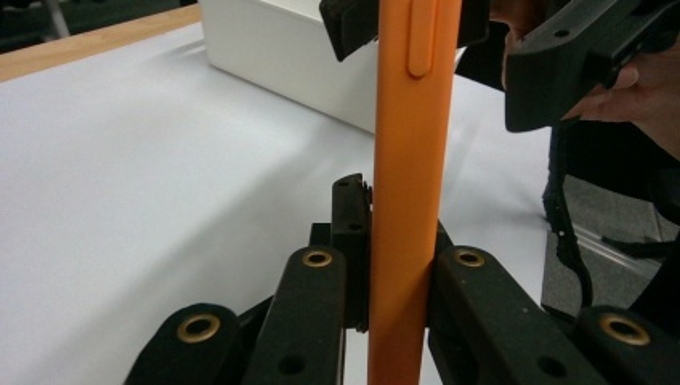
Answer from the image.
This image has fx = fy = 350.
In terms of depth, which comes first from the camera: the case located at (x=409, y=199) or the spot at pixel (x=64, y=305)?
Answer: The case located at (x=409, y=199)
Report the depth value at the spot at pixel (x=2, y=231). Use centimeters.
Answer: Roughly 21.9 centimeters
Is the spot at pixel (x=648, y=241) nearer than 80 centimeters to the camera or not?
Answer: No
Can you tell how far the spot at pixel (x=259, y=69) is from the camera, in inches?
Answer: Roughly 14.7 inches
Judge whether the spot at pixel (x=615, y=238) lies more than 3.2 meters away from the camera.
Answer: No
